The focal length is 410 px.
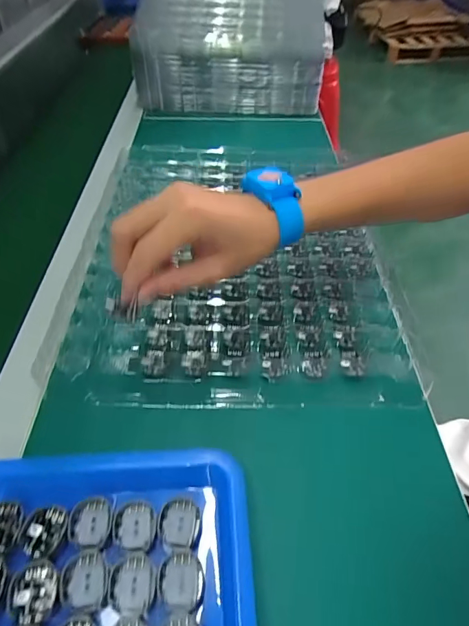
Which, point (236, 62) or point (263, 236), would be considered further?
point (236, 62)

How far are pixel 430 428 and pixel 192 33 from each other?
2.034 ft

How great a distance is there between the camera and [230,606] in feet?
0.743

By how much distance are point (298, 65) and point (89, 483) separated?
61.9cm

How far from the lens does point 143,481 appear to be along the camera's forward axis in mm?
253

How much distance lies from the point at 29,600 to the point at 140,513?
0.222 feet

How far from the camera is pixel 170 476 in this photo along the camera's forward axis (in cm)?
25.5

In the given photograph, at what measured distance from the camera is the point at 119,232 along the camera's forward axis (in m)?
0.257

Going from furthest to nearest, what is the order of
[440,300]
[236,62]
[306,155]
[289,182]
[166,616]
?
[440,300] > [236,62] > [306,155] > [289,182] > [166,616]

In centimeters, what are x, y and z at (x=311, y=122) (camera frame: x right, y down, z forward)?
(12.4, -30.5, 65.5)

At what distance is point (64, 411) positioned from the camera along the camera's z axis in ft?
1.021

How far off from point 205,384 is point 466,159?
0.283m

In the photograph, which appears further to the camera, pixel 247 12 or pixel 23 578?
pixel 247 12

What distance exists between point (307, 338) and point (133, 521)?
0.188 metres

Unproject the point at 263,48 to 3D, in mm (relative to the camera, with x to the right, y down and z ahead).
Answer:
(42, -387, 597)

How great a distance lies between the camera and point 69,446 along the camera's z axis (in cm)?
31.0

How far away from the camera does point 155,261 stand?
0.859ft

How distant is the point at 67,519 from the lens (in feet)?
0.801

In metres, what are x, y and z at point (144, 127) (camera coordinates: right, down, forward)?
(-0.145, -0.298, 0.658)

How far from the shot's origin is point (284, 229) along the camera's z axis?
291 mm

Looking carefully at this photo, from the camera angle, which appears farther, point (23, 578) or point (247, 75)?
point (247, 75)

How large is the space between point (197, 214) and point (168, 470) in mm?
158

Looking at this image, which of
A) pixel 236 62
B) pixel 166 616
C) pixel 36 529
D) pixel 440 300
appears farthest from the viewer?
pixel 440 300
